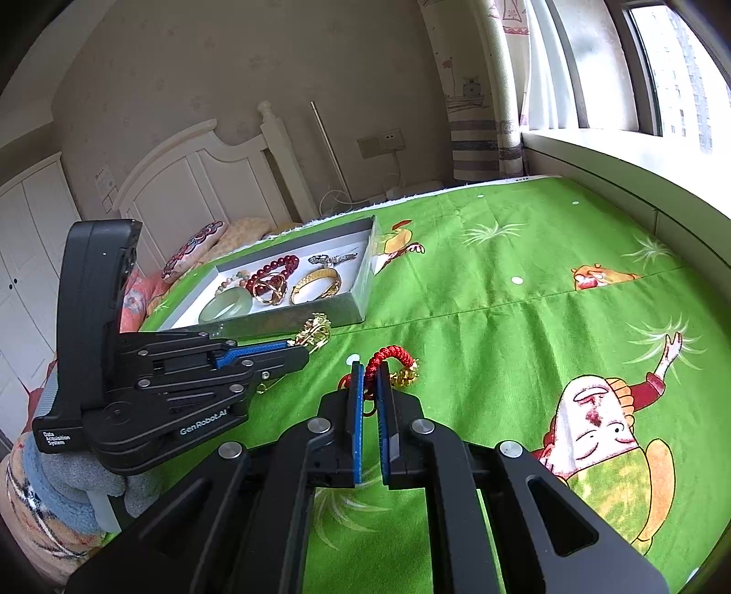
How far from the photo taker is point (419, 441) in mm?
73

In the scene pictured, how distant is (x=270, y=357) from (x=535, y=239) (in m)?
0.263

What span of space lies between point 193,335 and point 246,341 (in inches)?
3.71

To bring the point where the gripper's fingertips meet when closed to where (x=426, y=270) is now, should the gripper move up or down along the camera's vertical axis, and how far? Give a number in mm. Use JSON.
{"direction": "up", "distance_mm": 67}

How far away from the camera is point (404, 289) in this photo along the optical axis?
0.247 metres

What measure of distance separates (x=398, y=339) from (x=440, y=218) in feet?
0.683

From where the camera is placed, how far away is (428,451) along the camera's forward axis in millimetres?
69

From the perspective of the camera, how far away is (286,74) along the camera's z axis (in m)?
0.812

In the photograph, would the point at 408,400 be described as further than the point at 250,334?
No

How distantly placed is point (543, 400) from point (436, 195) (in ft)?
1.258

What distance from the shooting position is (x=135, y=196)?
3.710 ft

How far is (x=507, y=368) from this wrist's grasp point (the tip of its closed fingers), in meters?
0.084

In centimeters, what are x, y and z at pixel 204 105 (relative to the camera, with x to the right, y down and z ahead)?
(-74.3, -89.6, 88.7)

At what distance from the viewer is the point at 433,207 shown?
1.300ft

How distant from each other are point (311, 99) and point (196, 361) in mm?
1113

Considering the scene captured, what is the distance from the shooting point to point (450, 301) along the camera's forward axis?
212 millimetres

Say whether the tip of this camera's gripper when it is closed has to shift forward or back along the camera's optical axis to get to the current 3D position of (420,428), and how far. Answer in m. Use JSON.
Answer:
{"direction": "back", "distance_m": 0.053}

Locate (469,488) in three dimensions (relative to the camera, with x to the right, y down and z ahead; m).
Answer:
(0.024, 0.043, 0.051)

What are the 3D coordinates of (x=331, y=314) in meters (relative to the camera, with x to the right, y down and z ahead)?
(-0.029, 0.010, 0.229)

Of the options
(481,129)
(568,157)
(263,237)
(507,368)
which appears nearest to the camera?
(507,368)

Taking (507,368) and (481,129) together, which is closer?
(507,368)

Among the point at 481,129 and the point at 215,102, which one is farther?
the point at 215,102

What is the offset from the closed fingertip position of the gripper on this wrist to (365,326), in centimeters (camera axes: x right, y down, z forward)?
(-0.3, -1.7, 9.5)

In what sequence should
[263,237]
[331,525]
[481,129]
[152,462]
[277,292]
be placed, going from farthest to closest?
[263,237], [481,129], [277,292], [331,525], [152,462]

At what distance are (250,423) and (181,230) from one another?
4.915 ft

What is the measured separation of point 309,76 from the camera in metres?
0.821

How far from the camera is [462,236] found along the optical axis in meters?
0.297
